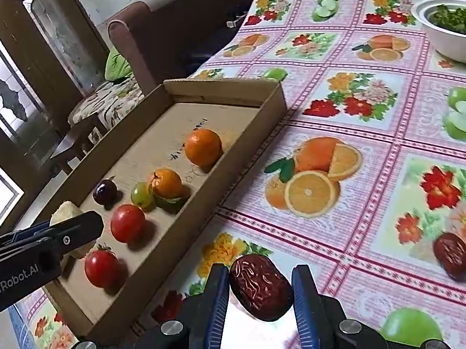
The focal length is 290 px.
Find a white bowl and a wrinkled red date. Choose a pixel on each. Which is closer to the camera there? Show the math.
White bowl: at (458, 46), depth ≈ 24.3 cm
Wrinkled red date: at (259, 287), depth ≈ 11.6 cm
Comparison: 11.6 < 24.3
Closer: wrinkled red date
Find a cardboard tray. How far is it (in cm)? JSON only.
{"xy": [244, 110], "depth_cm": 33.6}
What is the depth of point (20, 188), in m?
2.28
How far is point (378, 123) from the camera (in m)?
0.26
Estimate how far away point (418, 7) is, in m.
0.28
